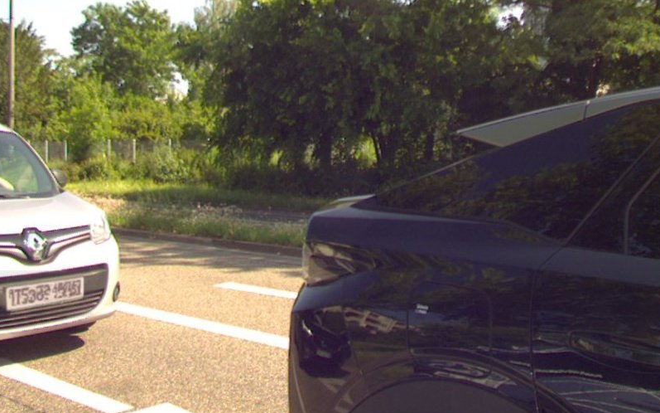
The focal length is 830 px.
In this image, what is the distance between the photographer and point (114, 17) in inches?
2365

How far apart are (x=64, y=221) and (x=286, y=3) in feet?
52.0

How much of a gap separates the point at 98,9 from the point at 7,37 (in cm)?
1623

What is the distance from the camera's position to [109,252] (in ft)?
19.5

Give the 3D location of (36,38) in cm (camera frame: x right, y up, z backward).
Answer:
(-1808, 1000, -4969)

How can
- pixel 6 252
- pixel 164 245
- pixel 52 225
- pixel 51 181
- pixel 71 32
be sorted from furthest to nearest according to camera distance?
pixel 71 32
pixel 164 245
pixel 51 181
pixel 52 225
pixel 6 252

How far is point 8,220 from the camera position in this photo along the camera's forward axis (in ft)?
18.1

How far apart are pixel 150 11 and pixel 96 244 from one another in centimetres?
5799

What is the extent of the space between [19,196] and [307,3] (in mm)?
16554

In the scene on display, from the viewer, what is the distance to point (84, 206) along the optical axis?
6264 millimetres

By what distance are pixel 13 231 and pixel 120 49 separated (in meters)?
57.0

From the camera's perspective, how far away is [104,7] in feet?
203

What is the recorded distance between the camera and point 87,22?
60720 mm

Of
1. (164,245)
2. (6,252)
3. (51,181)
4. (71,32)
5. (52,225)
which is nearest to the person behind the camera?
(6,252)

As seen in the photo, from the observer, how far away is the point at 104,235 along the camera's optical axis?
628 cm

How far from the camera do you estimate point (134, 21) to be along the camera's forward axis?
2470 inches

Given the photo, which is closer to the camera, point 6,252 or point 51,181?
point 6,252

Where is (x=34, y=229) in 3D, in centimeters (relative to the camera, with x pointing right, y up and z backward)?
(-199, -15, -552)

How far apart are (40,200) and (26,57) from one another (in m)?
46.3

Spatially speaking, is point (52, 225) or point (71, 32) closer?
point (52, 225)

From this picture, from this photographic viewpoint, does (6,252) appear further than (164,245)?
No

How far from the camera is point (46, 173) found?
6.81 meters

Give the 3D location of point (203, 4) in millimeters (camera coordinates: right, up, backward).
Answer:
(-11187, 17341, -71552)
